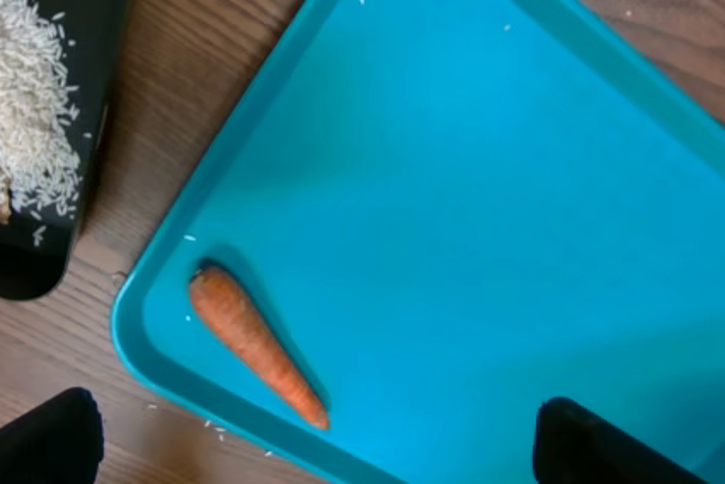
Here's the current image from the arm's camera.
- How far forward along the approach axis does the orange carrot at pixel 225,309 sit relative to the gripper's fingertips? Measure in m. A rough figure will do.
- 0.17 m
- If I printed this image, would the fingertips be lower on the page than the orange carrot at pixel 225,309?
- yes
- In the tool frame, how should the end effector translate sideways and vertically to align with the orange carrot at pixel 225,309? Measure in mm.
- 50 mm left and 98 mm down
